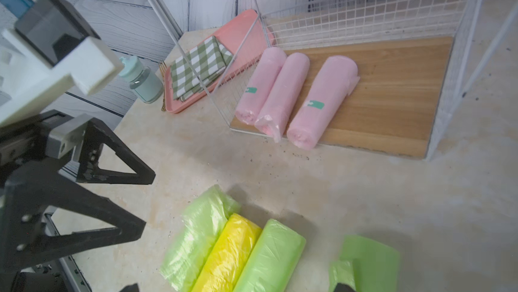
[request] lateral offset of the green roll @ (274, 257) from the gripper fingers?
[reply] Lining my fingers up with the green roll @ (274, 257) takes a sideways move of 40 millimetres right.
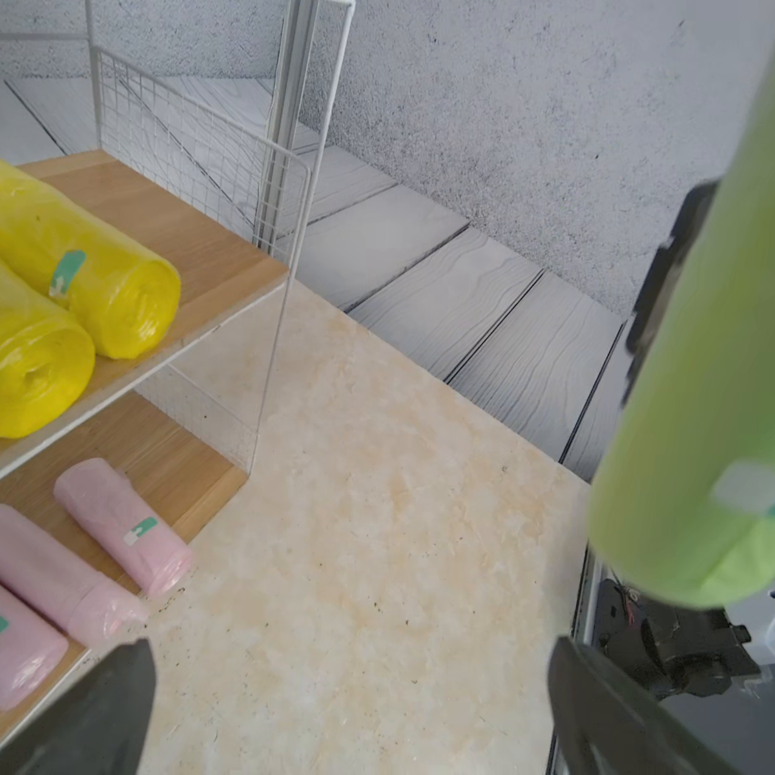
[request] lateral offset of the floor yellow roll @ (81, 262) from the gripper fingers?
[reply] Lining my fingers up with the floor yellow roll @ (81, 262) takes a sideways move of 118 millimetres left.
